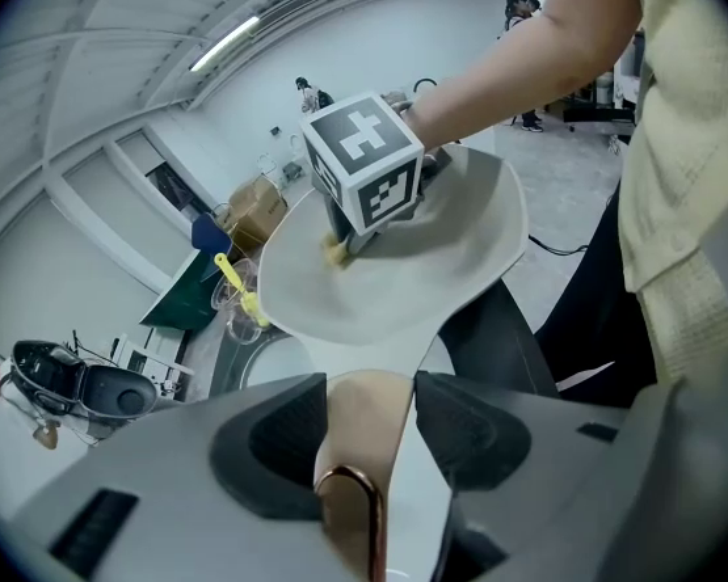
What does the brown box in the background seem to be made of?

It seems to be made of cardboard.

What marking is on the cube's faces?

Black and white square tag patterns

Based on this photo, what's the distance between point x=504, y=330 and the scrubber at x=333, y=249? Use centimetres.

It's about 24.0 centimetres.

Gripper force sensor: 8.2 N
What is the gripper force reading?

8.2 N

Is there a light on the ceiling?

Yes, a long tube-like light is on the ceiling.

